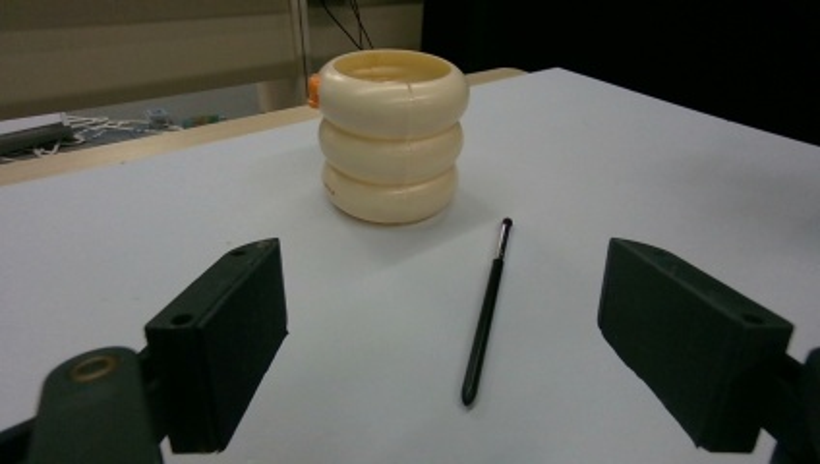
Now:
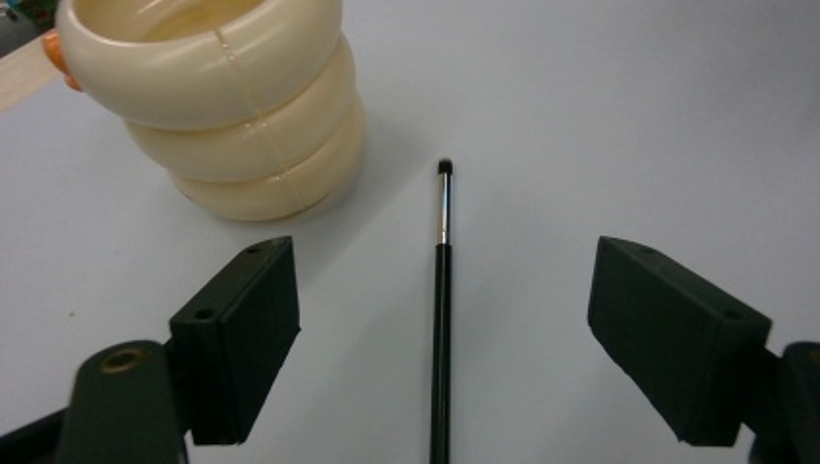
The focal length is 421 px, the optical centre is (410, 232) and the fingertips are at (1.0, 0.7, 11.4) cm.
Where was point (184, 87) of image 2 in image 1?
[378, 107]
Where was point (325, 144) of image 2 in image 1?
[434, 179]
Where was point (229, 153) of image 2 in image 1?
[380, 158]
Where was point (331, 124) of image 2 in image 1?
[443, 166]
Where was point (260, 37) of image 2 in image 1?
[427, 95]
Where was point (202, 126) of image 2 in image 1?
[374, 134]
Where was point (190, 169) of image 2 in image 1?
[347, 164]
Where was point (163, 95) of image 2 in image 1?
[364, 108]
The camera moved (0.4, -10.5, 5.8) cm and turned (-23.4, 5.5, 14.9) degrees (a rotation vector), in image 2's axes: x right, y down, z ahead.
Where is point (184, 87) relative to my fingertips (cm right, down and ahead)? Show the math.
In image 1: (378, 107)
Lens distortion: small
Corrected for the turn = (378, 107) rotated by (23.4, -5.5, -14.9) degrees = (258, -99)
Parallax in y = -99 - 87 = -186 px
Pixels from centre = -99 - 232 = -331 px
Depth = (focal length * move down - pixels from centre * move ahead) / parallax = (421 * (-10.5) - (-331) * 5.8) / (-186) = (-4420.5 - (-1919.8)) / (-186) = -2500.7 / (-186) = 13.4 cm
Right of the camera = (x - centre x) * depth / focal length = (184 - 410) * 13.4 / 421 = -7.2 cm
Down from the camera = (y - centre y) * depth / focal length = (87 - 232) * 13.4 / 421 = -4.6 cm
From the fingertips = (right, down, depth) - fingertips = (-7.2, -4.6, 13.4) - (1.0, 0.7, 11.4) = (-8.2, -5.3, 2.0) cm
Is that point where the fingertips would close? no
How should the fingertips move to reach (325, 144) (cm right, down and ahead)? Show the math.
In image 1: (434, 179)
Lens distortion: small
Corrected for the turn = (434, 179) rotated by (23.4, -5.5, -14.9) degrees = (352, -14)
Parallax in y = -14 - 144 = -158 px
Pixels from centre = -14 - 232 = -246 px
Depth = (focal length * move down - pixels from centre * move ahead) / parallax = (421 * (-10.5) - (-246) * 5.8) / (-158) = (-4420.5 - (-1426.8)) / (-158) = -2993.7 / (-158) = 18.9 cm
Right of the camera = (x - centre x) * depth / focal length = (325 - 410) * 18.9 / 421 = -3.8 cm
Down from the camera = (y - centre y) * depth / focal length = (144 - 232) * 18.9 / 421 = -4.0 cm
From the fingertips = (right, down, depth) - fingertips = (-3.8, -4.0, 18.9) - (1.0, 0.7, 11.4) = (-4.8, -4.7, 7.5) cm
Is that point where the fingertips would close? no
